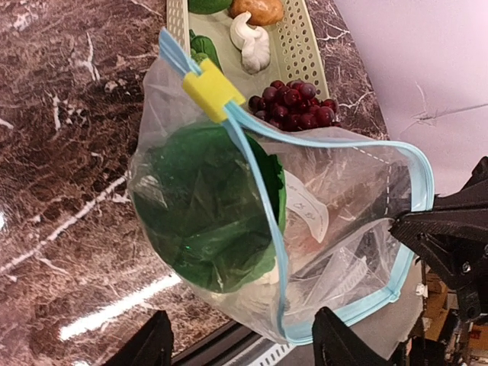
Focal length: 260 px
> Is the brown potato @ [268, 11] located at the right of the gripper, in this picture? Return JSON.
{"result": true}
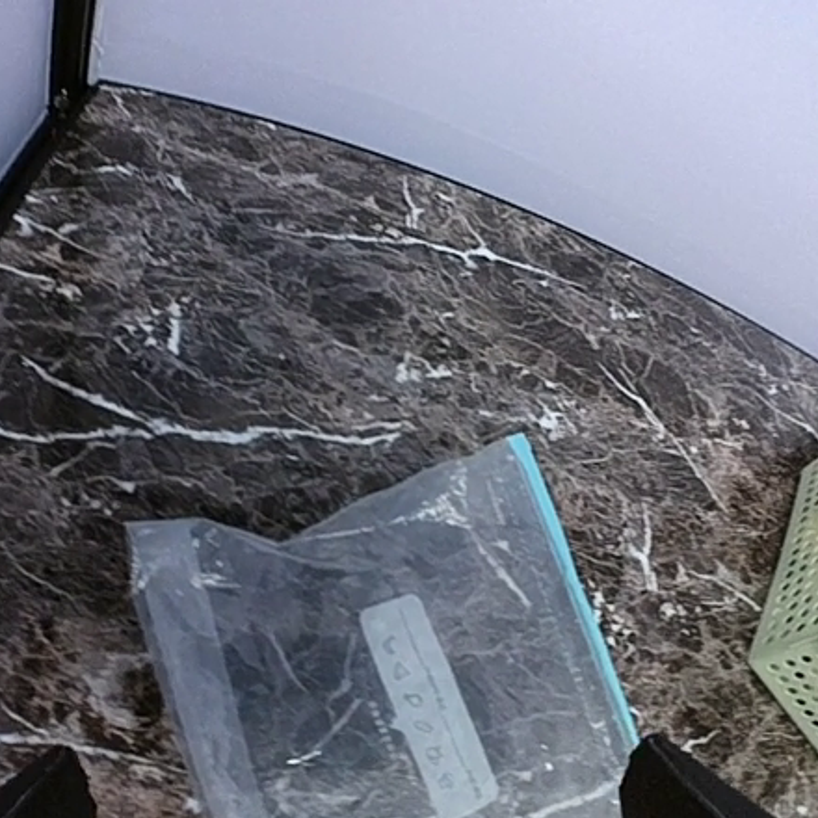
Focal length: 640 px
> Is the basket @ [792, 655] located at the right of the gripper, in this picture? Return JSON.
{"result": true}
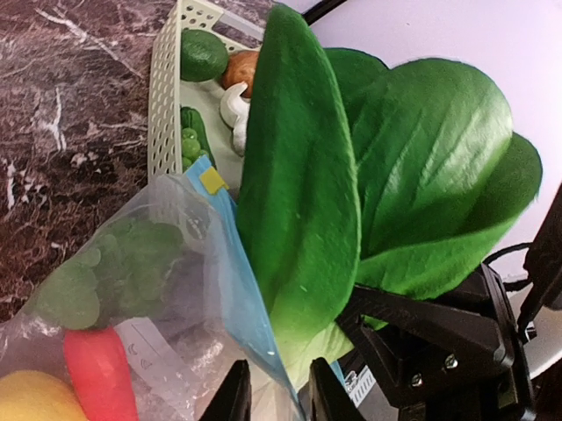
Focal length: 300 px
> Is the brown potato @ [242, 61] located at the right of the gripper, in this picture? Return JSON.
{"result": false}
